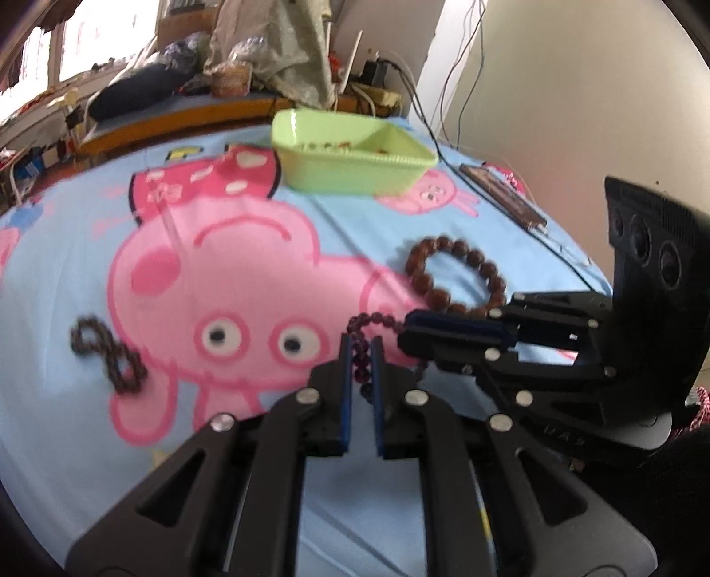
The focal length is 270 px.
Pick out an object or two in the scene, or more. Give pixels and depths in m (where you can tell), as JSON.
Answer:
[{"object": "small dark bracelet", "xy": [109, 355]}, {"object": "large brown bead bracelet", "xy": [453, 278]}, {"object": "dark purple bead strand", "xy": [362, 355]}, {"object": "cable", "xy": [560, 257]}, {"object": "green basket", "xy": [351, 153], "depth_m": 0.221}]

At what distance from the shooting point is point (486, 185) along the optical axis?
0.379m

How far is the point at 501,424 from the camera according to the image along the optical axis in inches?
2.44

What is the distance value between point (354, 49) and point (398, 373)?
0.632m

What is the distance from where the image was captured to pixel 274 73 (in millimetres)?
394

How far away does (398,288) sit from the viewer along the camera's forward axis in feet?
0.641

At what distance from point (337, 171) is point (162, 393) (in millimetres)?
222

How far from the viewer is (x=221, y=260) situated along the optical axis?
17.7cm

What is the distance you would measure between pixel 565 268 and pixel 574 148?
0.327 metres

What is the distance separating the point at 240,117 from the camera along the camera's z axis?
392mm

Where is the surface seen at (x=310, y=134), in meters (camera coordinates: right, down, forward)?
(-0.067, -0.201, 0.334)

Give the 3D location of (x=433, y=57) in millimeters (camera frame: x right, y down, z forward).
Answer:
(169, -507, 450)

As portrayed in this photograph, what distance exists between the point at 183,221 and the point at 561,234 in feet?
1.681

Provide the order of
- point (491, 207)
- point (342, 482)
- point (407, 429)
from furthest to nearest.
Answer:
1. point (491, 207)
2. point (342, 482)
3. point (407, 429)

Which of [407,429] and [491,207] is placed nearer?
[407,429]

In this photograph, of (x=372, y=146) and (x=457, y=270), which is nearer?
(x=457, y=270)

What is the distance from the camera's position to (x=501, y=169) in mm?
498

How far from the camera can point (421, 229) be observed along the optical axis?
255 mm
